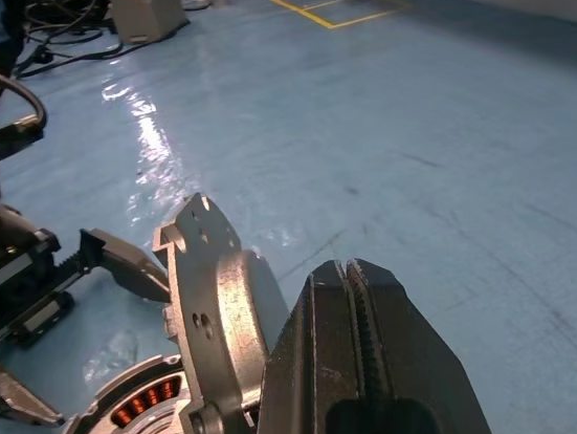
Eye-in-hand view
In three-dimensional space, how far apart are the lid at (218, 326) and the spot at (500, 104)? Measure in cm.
35.6 centimetres.
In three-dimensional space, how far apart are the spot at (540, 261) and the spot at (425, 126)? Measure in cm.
16.7 centimetres.
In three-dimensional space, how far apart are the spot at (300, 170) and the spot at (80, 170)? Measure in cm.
20.7 centimetres.
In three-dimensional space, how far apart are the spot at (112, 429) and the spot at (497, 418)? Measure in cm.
15.4 centimetres.
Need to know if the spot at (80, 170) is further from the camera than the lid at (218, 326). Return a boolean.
True
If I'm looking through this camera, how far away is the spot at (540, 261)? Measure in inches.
8.8 inches.
